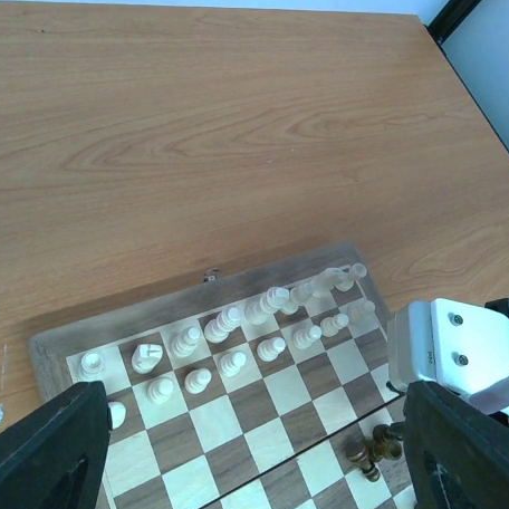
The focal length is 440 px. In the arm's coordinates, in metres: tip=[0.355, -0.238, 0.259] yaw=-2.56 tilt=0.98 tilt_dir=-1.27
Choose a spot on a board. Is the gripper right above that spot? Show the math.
Board: at (194, 449)
Where the gripper would land: (127, 456)
Gap right in the picture: about 0.043 m
Gap up in the picture: about 0.005 m
Picture right, in the arm's axes = (cos(yaw), sin(yaw)) = (cos(-2.56), sin(-2.56)) = (-0.836, -0.549)
Picture up, in the arm's axes = (-sin(yaw), cos(yaw)) = (0.549, -0.836)
Move = gap right * picture right + gap up * picture up = 0.043 * (-0.836, -0.549) + 0.005 * (0.549, -0.836) = (-0.033, -0.028) m
Target = tip + move = (0.355, -0.238) + (-0.033, -0.028) = (0.322, -0.266) m
Distance to move = sqrt((-0.033)^2 + (-0.028)^2) = 0.043 m
Lined up (within 0.02 m)? 0.043 >= 0.02, so no
